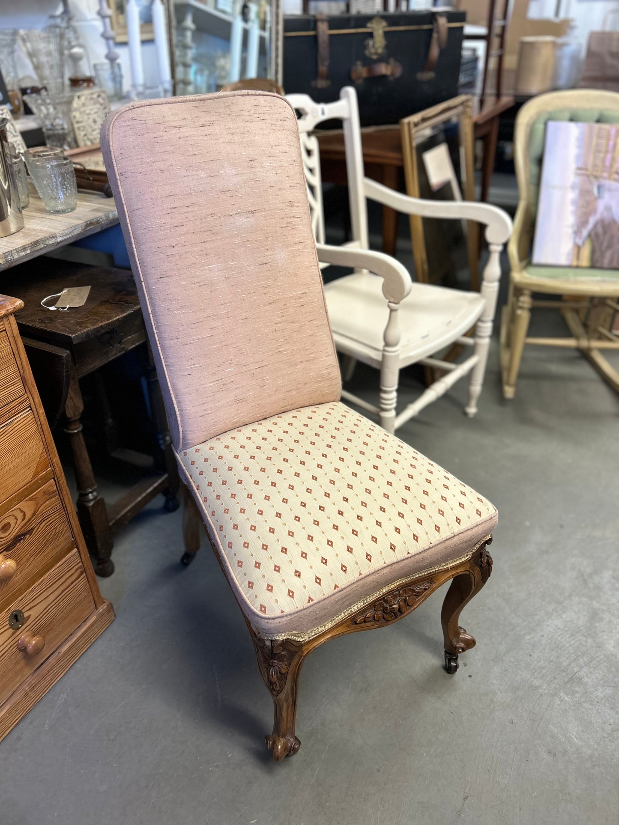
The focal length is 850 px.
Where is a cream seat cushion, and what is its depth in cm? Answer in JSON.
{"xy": [327, 513], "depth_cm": 132.8}
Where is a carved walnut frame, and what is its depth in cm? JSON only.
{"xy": [361, 619], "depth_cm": 135.8}
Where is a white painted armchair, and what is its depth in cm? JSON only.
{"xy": [404, 299], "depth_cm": 193.8}
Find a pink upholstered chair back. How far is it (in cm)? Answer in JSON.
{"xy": [222, 257], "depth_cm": 142.8}
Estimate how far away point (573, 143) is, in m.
2.263
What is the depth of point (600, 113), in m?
2.264
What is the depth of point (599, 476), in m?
2.070
